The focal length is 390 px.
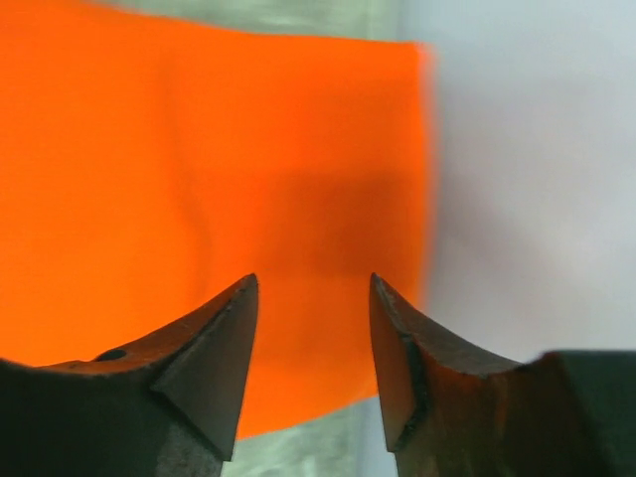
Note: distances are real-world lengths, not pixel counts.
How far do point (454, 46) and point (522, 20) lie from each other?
0.141 feet

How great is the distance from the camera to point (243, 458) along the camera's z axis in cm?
27.5

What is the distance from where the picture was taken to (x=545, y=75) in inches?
7.33

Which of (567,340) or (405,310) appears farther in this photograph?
(567,340)

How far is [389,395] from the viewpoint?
0.331ft

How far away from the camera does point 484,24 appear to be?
0.697 feet

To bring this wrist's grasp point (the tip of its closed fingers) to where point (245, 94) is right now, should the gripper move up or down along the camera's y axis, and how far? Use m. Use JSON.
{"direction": "up", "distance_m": 0.088}

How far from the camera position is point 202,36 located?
18.3 cm

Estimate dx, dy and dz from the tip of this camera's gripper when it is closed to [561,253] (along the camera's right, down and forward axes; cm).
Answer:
(11.9, -1.0, 3.7)

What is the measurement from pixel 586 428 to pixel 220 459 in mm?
92

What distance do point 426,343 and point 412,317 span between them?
0.70 inches

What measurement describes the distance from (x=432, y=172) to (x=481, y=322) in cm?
9.8

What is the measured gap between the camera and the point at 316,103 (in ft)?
0.669

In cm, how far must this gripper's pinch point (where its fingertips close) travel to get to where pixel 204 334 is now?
6.4

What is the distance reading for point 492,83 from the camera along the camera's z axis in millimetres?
211

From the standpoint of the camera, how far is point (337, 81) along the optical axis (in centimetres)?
20.6

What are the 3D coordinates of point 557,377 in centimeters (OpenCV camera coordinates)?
(2.0, 1.2, 3.3)

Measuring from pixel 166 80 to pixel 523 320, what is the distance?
0.214 m

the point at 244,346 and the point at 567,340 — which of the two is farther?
the point at 567,340

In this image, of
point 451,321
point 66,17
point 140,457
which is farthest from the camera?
point 451,321

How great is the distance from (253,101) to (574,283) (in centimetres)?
17.7

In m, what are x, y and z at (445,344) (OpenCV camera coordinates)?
(0.026, 0.023, 0.083)

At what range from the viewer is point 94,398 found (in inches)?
1.88

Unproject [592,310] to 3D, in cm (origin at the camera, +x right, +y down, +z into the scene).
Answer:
(12.2, 3.4, 17.7)

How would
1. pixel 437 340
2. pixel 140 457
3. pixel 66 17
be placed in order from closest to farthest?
pixel 140 457 → pixel 437 340 → pixel 66 17

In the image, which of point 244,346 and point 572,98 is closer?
point 244,346

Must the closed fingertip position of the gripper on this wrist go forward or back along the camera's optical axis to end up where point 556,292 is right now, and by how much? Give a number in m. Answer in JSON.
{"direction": "forward", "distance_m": 0.041}
